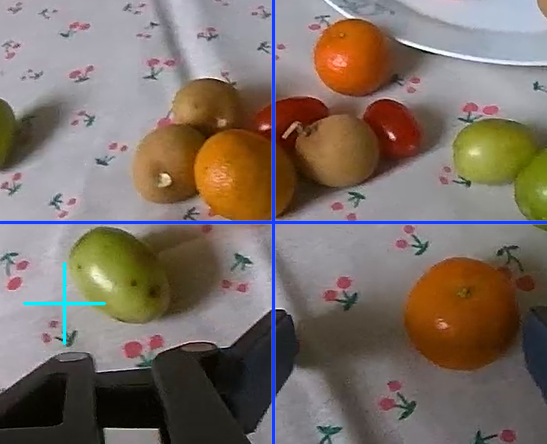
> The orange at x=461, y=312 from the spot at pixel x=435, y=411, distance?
From the orange at x=461, y=312 to the spot at pixel x=435, y=411 it is 32 millimetres.
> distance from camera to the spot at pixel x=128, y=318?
The depth of the spot at pixel x=128, y=318 is 177 millimetres.
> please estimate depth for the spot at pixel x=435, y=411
Relative to the camera, the spot at pixel x=435, y=411 sits at a depth of 154 millimetres.
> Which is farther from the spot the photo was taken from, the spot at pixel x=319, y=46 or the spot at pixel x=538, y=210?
Depth comparison of the spot at pixel x=319, y=46 and the spot at pixel x=538, y=210: the farther is the spot at pixel x=319, y=46.
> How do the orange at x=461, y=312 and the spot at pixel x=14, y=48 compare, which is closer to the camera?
Of the two, the orange at x=461, y=312 and the spot at pixel x=14, y=48, the one nearest the camera is the orange at x=461, y=312.
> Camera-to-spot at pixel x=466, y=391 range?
Judging by eye, the spot at pixel x=466, y=391 is 155 millimetres from the camera.
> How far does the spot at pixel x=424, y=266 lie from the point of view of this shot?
The spot at pixel x=424, y=266 appears at a camera distance of 183 millimetres.
